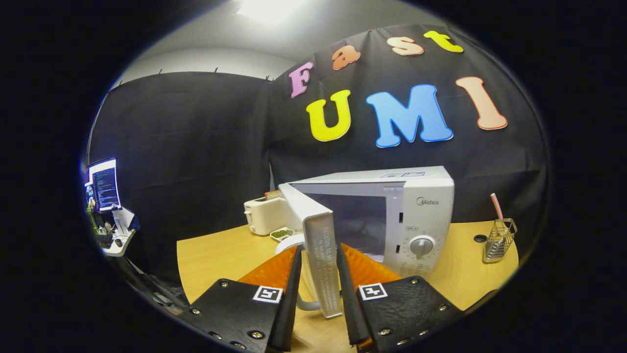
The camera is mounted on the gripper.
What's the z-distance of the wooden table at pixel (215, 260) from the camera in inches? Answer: 15.4 inches
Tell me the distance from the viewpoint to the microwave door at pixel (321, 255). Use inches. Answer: 5.1 inches
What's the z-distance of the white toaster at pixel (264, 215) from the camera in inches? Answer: 24.1 inches
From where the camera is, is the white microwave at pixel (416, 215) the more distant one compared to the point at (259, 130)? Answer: no
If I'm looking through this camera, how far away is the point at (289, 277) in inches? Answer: 3.4 inches
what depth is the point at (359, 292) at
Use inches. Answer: 2.5 inches
